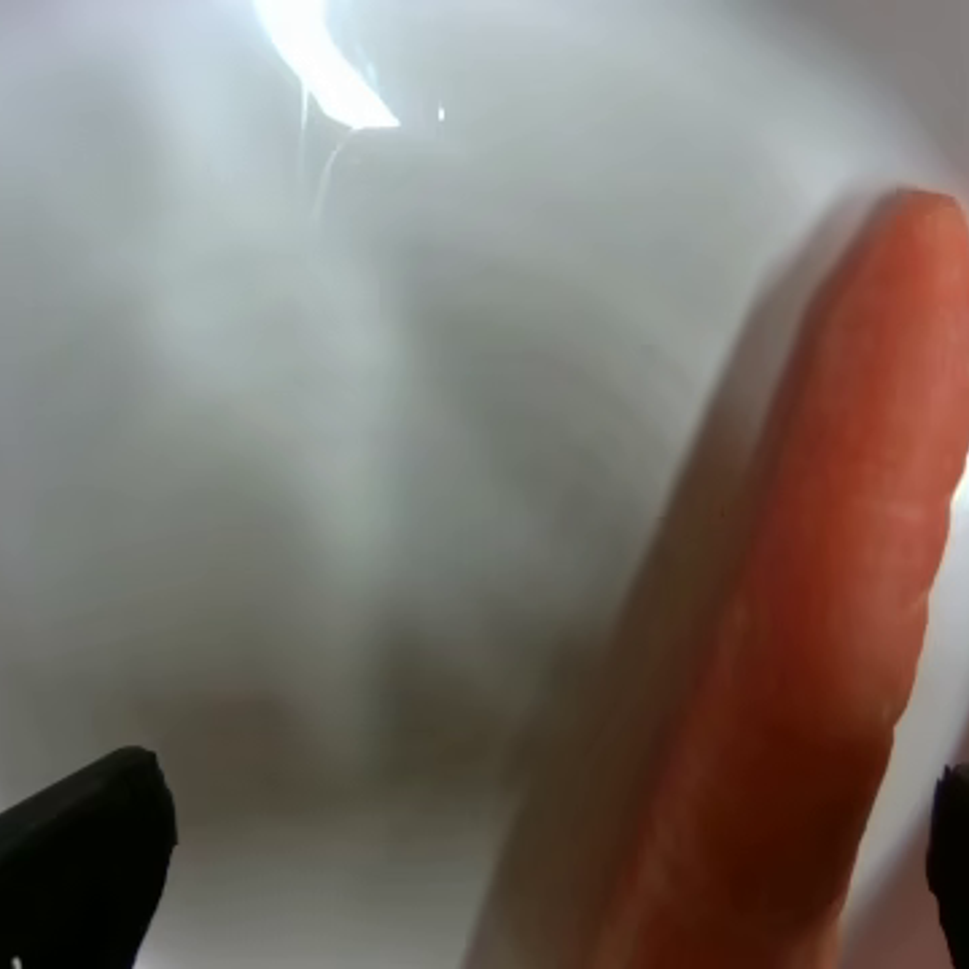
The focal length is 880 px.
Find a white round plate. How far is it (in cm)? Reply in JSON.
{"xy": [178, 405], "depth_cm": 10.0}
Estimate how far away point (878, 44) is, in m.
0.08
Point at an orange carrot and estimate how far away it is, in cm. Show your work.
Position in the image: (835, 569)
Endpoints: (739, 570), (923, 632)
Size in the image = √((923 - 739)² + (632 - 570)²) = 194 px
Actual size ≈ 2.0 cm
Distance from the camera = focal length × actual size / size in the image = 880 × 2.0 / 194 = 9.1 cm
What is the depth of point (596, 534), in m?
0.11
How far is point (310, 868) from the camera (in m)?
0.12
